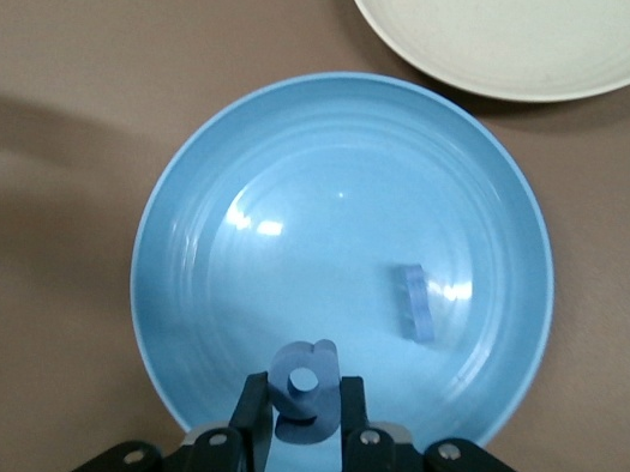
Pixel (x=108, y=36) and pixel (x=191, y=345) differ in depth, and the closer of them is pixel (x=191, y=345).
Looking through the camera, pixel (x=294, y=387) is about 14.7 cm away.
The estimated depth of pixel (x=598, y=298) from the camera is 22.1 cm.
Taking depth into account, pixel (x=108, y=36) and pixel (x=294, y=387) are 25.0 cm apart.
